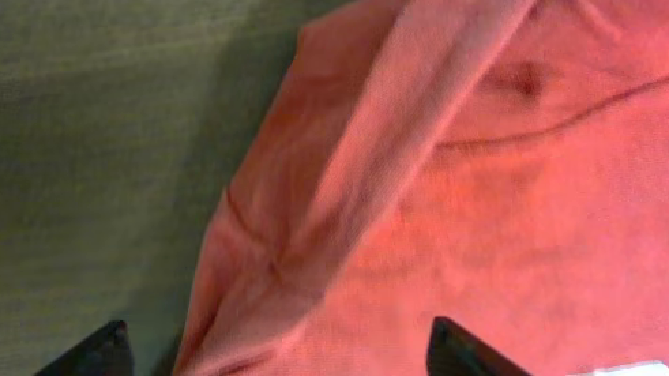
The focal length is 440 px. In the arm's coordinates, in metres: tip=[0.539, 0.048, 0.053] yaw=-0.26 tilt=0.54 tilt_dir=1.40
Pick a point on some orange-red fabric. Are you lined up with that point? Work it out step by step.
Orange-red fabric: at (474, 184)
Going straight down, the gripper lands at: (287, 306)
Error right in the image ≈ 0.064 m
Error up in the image ≈ 0.040 m
Image right, in the arm's axes = (cos(yaw), sin(yaw)) = (cos(-0.26), sin(-0.26)) = (0.966, -0.257)
Image up, in the arm's axes = (-sin(yaw), cos(yaw)) = (0.257, 0.966)
Move = error right × image right + error up × image up = 0.064 × (0.966, -0.257) + 0.040 × (0.257, 0.966) = (0.072, 0.022) m
Goal = tip + move = (0.539, 0.048) + (0.072, 0.022) = (0.611, 0.070) m
Length of the move = √(0.072² + 0.022²) = 0.075 m
Lined up (within 0.02 m)? 0.075 ≥ 0.02, so no
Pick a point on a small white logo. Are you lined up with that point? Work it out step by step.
Small white logo: at (650, 373)
Going straight down, the gripper lands at: (287, 306)
Error right in the image ≈ 0.122 m
Error up in the image ≈ -0.023 m
Image right, in the arm's axes = (cos(yaw), sin(yaw)) = (cos(-0.26), sin(-0.26)) = (0.966, -0.257)
Image up, in the arm's axes = (-sin(yaw), cos(yaw)) = (0.257, 0.966)
Move = error right × image right + error up × image up = 0.122 × (0.966, -0.257) + (-0.023) × (0.257, 0.966) = (0.112, -0.054) m
Goal = tip + move = (0.539, 0.048) + (0.112, -0.054) = (0.651, -0.006) m
Length of the move = √(0.112² + (-0.054)²) = 0.124 m
Lined up (within 0.02 m)? 0.124 ≥ 0.02, so no
